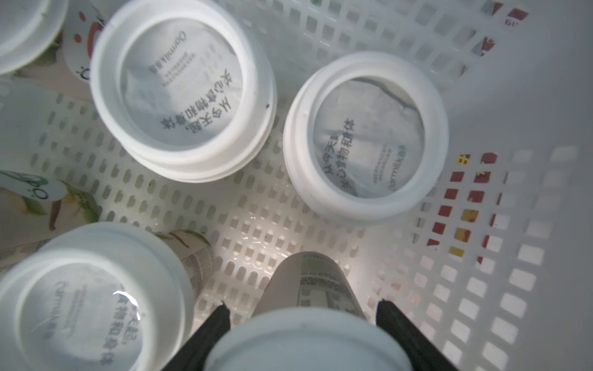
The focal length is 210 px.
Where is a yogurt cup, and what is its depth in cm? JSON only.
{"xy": [184, 85], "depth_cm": 9.1}
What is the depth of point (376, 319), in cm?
9.5
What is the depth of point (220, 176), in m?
0.10
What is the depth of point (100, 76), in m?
0.08
